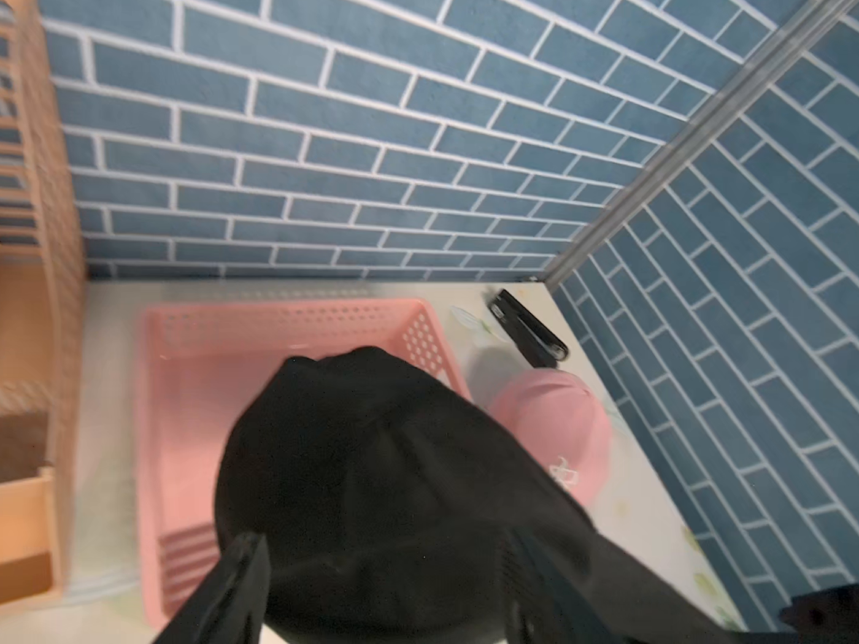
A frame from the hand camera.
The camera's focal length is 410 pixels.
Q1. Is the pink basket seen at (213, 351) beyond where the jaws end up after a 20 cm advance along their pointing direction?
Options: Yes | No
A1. Yes

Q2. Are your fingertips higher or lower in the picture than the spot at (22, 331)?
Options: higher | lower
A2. lower

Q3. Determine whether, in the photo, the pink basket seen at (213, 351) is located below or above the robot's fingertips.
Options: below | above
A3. above

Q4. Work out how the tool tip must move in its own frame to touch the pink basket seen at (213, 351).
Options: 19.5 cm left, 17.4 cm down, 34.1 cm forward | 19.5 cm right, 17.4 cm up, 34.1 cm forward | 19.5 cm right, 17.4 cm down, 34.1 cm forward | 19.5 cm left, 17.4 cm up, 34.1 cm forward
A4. 19.5 cm left, 17.4 cm down, 34.1 cm forward

